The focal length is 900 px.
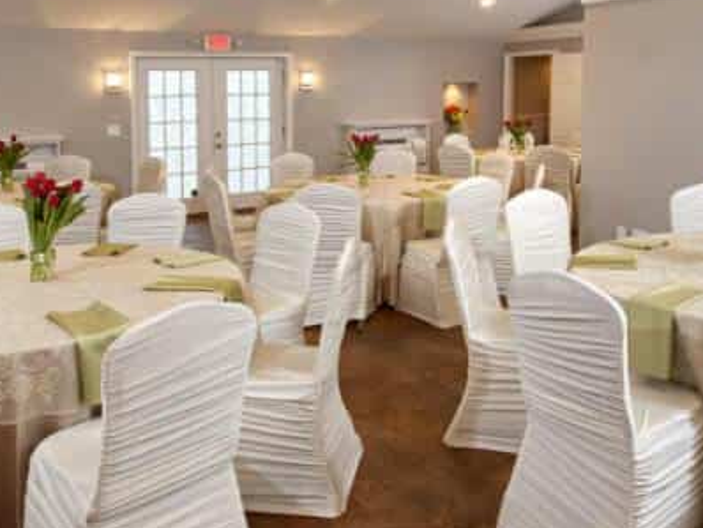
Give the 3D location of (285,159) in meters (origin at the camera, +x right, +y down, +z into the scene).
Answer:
(-0.59, -0.92, 7.99)

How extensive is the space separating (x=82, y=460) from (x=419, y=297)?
374 centimetres

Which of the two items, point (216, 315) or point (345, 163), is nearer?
point (216, 315)

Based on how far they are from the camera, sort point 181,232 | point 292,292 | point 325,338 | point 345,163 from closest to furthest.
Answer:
1. point 325,338
2. point 292,292
3. point 181,232
4. point 345,163

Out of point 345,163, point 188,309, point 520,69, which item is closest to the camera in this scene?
point 188,309

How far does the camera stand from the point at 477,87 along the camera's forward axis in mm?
13165

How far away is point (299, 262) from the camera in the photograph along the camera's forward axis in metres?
4.14

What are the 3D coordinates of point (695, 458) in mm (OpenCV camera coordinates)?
(1099, 622, 2903)

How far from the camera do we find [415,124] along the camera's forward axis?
12.5 metres

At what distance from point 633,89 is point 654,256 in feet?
10.6

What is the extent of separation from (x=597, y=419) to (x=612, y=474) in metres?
0.17

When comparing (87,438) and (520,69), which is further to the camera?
(520,69)

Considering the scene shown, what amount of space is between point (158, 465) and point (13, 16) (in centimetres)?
789

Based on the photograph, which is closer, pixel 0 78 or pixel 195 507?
pixel 195 507

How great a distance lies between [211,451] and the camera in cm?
244

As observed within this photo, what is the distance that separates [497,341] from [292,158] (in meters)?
4.59

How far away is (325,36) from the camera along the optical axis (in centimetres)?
1151

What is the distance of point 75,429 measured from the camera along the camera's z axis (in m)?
2.69

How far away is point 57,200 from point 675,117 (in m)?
4.63

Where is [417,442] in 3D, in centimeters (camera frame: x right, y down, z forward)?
(29, 78, 395)

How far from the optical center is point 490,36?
42.6 feet

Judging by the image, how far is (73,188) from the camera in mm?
3418

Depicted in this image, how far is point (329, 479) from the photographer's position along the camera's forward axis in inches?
128
